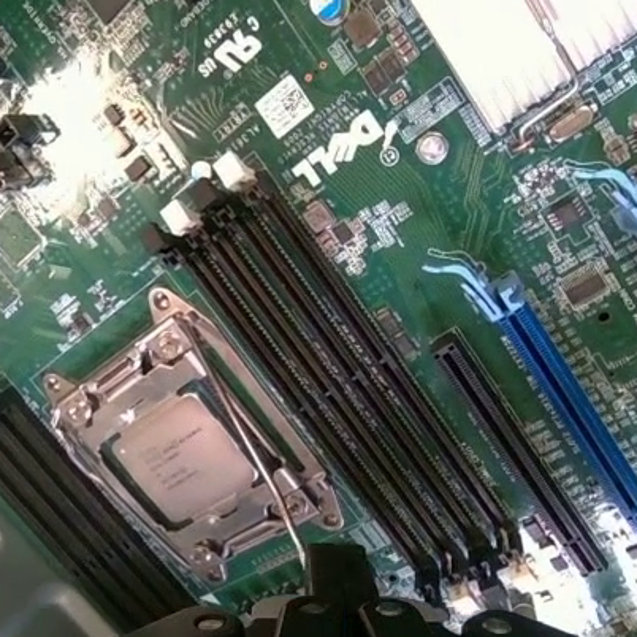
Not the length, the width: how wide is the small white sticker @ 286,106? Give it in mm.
Around 12 mm.

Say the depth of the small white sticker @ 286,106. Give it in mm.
Around 169 mm.

